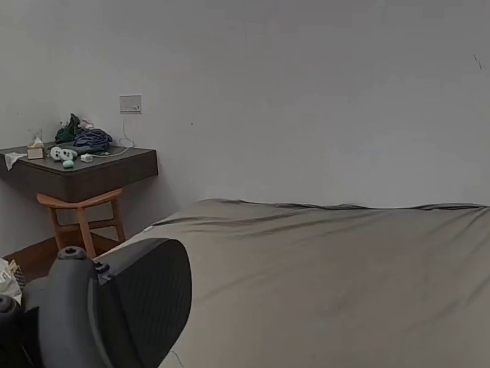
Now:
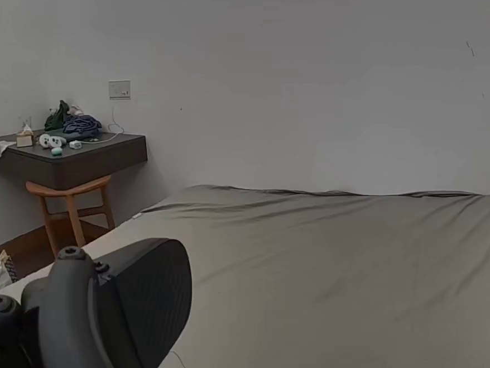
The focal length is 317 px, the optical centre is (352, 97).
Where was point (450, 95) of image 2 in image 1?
[458, 108]
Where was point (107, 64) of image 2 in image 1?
[118, 79]
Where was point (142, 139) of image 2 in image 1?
[152, 153]
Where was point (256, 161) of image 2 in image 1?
[267, 175]
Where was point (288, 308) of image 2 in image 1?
[300, 320]
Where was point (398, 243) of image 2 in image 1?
[408, 255]
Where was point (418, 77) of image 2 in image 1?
[426, 91]
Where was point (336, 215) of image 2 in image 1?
[346, 228]
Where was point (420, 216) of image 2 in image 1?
[430, 229]
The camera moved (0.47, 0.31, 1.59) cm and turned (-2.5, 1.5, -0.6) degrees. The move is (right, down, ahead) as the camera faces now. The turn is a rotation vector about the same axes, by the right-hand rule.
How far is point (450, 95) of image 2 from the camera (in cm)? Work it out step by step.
In image 1: (458, 108)
Lens distortion: small
Without the rotation = (458, 108) rotated by (2.5, -1.5, 0.6) degrees = (449, 95)
Disparity in x = 449 - 450 = -1 px, too small to triangulate
Depth ≈ 132.8 cm
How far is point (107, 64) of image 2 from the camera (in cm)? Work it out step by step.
In image 1: (118, 79)
Lens distortion: too large to triangulate
Depth ≈ 144.4 cm
